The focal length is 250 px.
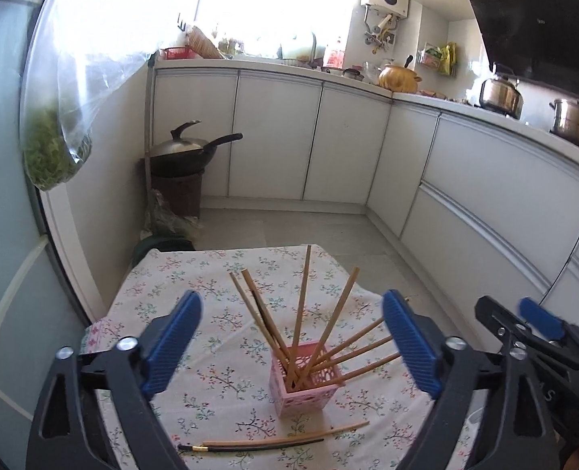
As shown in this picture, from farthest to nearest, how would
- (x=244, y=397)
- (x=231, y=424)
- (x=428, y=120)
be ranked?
(x=428, y=120) → (x=244, y=397) → (x=231, y=424)

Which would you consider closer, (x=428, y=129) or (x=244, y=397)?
(x=244, y=397)

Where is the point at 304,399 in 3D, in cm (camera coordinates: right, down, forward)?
(1.7, 20.6, 26.1)

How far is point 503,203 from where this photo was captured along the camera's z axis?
0.571 meters

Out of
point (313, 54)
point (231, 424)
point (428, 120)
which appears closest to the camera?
point (231, 424)

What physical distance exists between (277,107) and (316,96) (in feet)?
0.659

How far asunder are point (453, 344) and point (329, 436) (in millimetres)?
319

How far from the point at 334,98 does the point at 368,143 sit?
316 mm

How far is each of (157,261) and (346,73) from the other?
1.308 meters

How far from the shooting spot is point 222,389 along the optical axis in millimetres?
316

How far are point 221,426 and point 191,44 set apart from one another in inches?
53.97

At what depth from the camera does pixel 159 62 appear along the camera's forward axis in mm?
812

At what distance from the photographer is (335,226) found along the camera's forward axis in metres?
1.369

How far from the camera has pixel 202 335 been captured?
39.0 cm

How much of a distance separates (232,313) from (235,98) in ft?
3.183

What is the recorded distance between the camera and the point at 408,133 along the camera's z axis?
1.036 m

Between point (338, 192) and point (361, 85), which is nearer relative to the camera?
point (361, 85)

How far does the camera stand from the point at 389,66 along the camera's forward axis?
103.2 centimetres

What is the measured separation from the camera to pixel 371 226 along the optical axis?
1418 mm

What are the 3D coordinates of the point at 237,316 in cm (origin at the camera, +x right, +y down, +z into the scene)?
(-9.7, 15.1, 43.7)

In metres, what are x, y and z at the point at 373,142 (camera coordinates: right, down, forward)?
(0.467, -0.511, 1.251)

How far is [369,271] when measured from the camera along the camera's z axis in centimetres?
105.9

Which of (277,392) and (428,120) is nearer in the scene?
(277,392)
